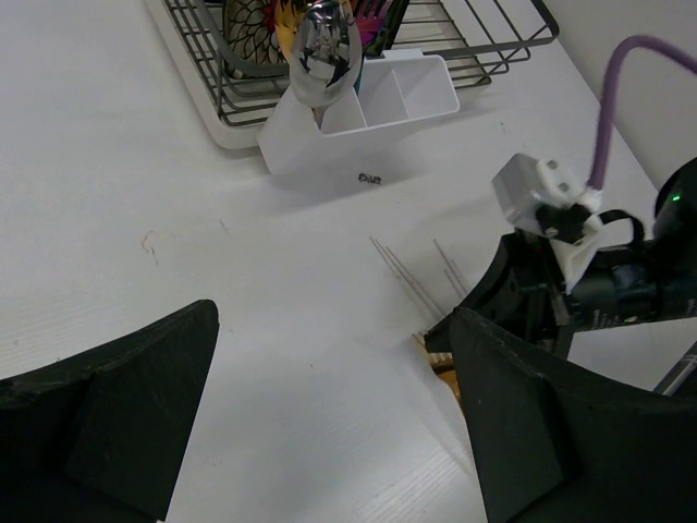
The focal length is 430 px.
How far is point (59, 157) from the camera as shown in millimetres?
348

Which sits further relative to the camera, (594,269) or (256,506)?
(256,506)

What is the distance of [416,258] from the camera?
0.465 meters

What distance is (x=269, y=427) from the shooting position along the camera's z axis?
34.2cm

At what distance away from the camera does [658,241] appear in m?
0.261

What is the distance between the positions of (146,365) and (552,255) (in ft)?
0.824

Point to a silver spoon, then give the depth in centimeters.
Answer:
[323, 52], 22.0 centimeters

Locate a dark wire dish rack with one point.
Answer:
(479, 45)

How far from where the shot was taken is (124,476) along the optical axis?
0.090 m

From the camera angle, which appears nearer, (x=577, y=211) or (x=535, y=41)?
(x=577, y=211)

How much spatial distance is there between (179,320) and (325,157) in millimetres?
279

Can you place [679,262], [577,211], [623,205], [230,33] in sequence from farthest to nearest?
[623,205]
[230,33]
[679,262]
[577,211]

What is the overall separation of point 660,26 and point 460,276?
568 mm

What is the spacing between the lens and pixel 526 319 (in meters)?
0.292

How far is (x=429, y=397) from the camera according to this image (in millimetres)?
412

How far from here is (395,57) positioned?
0.342 metres

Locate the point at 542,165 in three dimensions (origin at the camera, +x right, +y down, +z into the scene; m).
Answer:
(0.111, -0.057, 0.243)

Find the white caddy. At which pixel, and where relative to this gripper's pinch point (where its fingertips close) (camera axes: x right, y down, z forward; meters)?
(383,97), offset (0.035, -0.156, 0.205)

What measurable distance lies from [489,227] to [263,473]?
0.377 metres

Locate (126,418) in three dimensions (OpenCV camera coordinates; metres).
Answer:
(-0.047, 0.033, 0.091)
